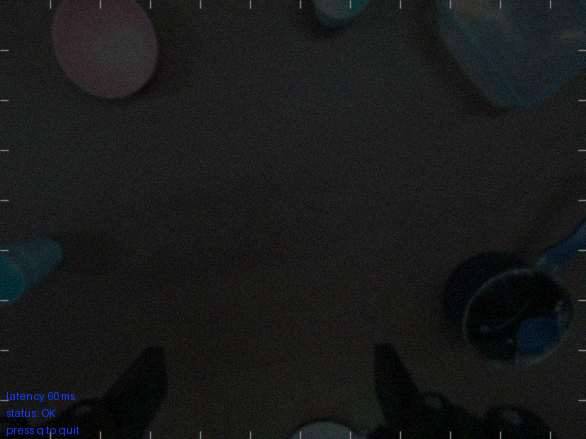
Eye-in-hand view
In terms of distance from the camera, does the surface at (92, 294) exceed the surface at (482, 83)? yep
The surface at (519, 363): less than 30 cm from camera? nope
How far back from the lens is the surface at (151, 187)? 56.2 cm
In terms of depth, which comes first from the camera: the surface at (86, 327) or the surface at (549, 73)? the surface at (549, 73)
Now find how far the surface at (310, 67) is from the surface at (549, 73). 32.4 cm
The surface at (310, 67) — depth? 51.9 cm
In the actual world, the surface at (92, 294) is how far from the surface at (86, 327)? 6.9 cm
